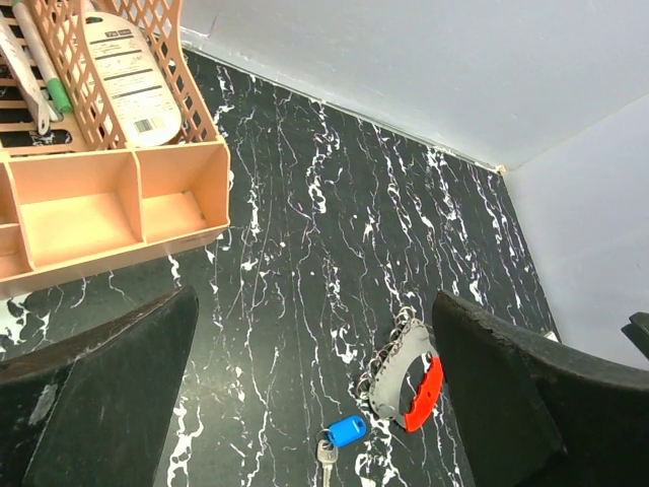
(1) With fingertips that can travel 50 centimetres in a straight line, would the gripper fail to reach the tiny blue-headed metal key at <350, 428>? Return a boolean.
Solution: False
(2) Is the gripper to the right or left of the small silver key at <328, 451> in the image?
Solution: left
